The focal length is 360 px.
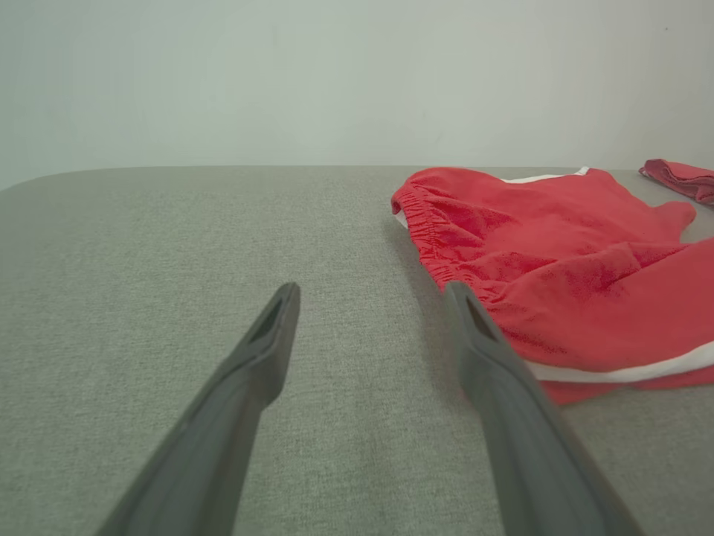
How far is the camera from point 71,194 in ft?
1.224

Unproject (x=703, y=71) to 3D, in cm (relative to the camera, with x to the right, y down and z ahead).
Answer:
(65.8, -37.5, 64.0)

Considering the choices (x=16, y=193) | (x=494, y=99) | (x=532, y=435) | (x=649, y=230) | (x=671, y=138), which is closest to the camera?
(x=532, y=435)

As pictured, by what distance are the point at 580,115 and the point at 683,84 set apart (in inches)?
8.55

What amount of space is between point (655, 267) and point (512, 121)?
47.8 centimetres

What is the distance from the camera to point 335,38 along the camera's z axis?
54.1 centimetres

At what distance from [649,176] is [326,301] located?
536mm

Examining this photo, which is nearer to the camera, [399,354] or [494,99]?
[399,354]

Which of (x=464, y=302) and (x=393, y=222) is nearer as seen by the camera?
(x=464, y=302)

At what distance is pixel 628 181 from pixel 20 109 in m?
0.879

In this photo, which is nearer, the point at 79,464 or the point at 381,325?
the point at 79,464

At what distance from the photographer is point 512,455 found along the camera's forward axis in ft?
0.205

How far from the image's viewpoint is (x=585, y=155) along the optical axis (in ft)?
2.305

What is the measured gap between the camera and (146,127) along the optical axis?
56.7cm

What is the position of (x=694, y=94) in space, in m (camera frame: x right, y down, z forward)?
(0.659, -0.340, 0.663)

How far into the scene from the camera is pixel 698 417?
0.192 m

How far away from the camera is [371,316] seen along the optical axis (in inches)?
9.13

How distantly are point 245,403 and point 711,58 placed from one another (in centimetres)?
97.7

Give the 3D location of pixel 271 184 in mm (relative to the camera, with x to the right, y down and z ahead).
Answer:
(-90, -88, 389)

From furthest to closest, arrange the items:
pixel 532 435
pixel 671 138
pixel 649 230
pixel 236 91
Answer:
pixel 671 138
pixel 236 91
pixel 649 230
pixel 532 435

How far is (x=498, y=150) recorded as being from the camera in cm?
67.3

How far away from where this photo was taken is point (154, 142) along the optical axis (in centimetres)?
58.0

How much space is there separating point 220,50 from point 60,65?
0.731 ft
